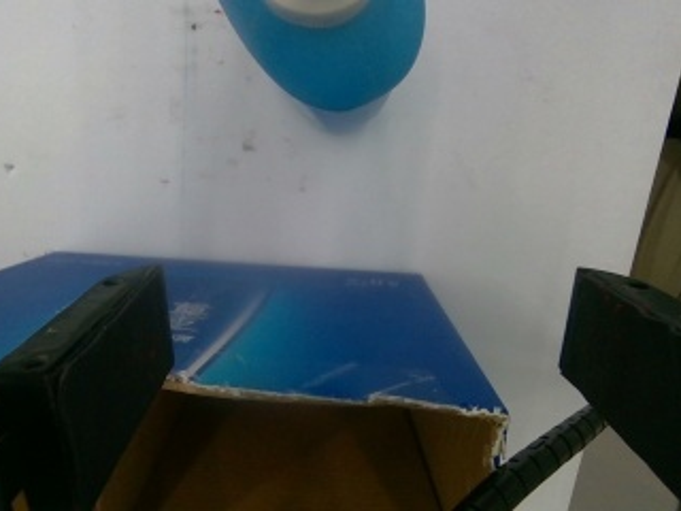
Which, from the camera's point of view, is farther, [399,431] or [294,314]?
[399,431]

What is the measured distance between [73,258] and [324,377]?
210 millimetres

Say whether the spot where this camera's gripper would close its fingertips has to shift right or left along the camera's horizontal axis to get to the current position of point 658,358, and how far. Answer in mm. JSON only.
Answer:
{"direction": "right", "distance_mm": 46}

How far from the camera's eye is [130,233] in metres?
0.300

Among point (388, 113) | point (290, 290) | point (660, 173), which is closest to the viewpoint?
point (290, 290)

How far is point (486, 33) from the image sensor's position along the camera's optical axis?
28.1cm

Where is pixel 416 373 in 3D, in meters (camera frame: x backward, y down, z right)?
(-0.168, 0.043, 0.027)

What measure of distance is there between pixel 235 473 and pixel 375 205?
0.179 metres

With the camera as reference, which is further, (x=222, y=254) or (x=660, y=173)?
(x=660, y=173)

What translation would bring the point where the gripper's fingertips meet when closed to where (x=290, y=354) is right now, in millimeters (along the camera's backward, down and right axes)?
(-61, 30, -23)

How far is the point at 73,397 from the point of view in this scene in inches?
2.45

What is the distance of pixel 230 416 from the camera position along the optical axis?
298mm

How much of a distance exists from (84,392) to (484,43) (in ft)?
0.952

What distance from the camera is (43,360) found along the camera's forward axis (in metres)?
0.060

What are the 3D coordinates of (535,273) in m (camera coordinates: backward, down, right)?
(-0.316, 0.012, 0.131)

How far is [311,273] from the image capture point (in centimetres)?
29.4

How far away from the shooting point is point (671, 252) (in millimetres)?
405

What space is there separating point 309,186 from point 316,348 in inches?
5.55

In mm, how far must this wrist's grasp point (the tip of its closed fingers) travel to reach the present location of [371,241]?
194

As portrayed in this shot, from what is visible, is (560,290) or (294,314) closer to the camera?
(294,314)

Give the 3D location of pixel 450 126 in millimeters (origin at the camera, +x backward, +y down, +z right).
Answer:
(-292, -81, 68)

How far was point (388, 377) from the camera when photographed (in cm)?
16.3

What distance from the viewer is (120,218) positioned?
298mm

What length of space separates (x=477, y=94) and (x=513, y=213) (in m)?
0.080

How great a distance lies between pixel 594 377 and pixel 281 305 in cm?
15.8

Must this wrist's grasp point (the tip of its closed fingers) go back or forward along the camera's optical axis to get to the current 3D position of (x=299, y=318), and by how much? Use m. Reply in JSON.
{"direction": "forward", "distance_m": 0.099}

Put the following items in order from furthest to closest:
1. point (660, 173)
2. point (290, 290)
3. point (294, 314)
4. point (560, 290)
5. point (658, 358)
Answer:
point (660, 173)
point (560, 290)
point (290, 290)
point (294, 314)
point (658, 358)
